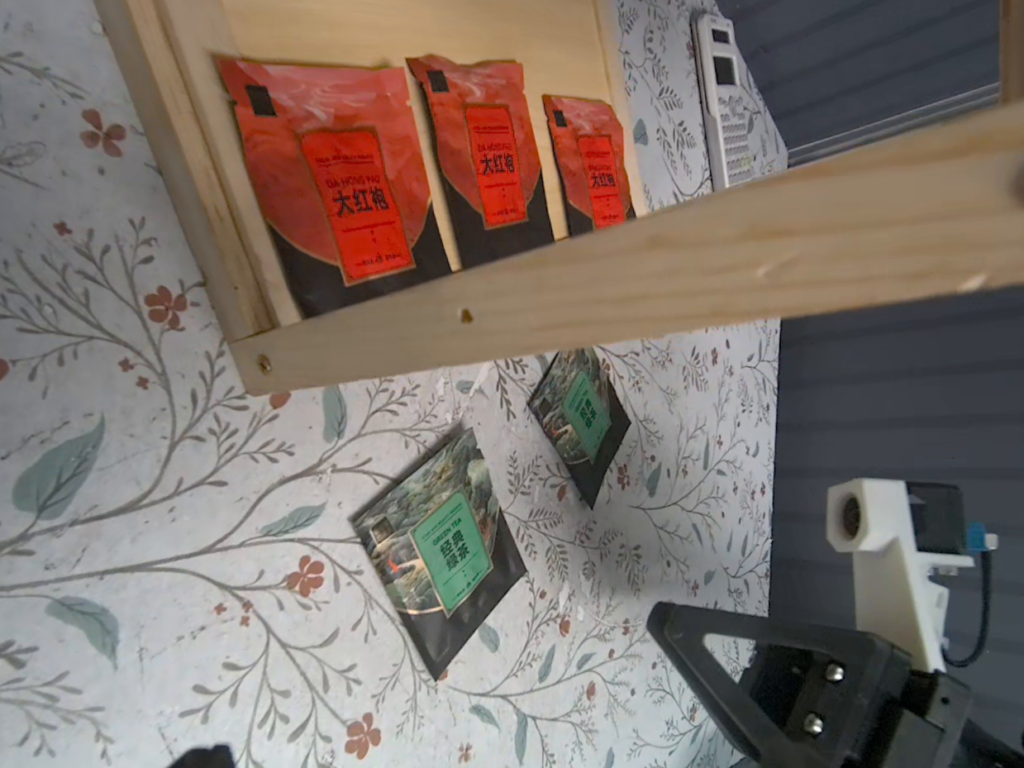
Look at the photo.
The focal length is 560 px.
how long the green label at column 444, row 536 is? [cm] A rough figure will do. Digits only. 5
